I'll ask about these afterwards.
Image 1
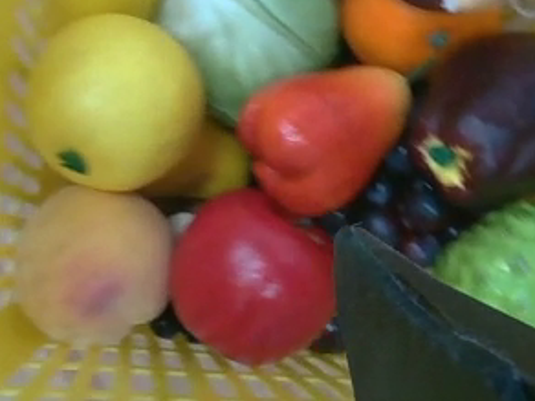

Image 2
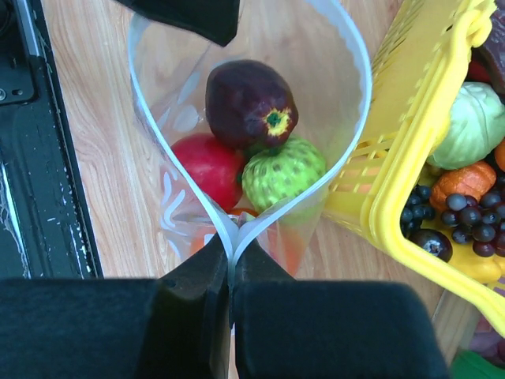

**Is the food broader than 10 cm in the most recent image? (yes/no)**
no

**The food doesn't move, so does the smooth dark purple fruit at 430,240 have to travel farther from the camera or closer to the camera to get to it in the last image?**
closer

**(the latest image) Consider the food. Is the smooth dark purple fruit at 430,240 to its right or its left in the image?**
right

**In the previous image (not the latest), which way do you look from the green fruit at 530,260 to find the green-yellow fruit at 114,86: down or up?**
up

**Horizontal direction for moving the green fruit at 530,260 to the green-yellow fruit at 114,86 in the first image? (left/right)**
left

